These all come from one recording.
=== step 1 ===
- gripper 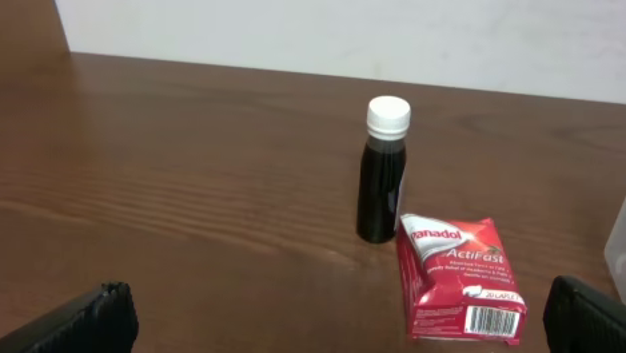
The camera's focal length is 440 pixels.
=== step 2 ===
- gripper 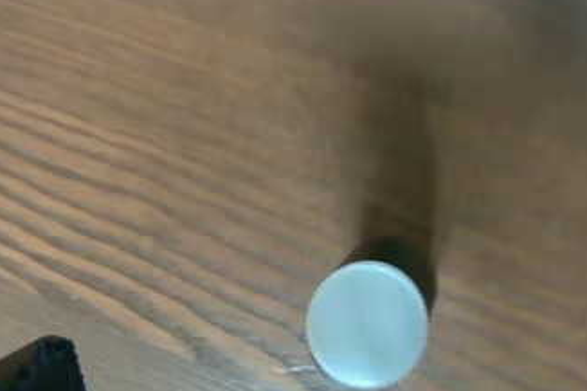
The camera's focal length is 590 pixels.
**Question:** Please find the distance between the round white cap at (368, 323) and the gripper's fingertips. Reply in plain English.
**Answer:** It's 4.6 centimetres.

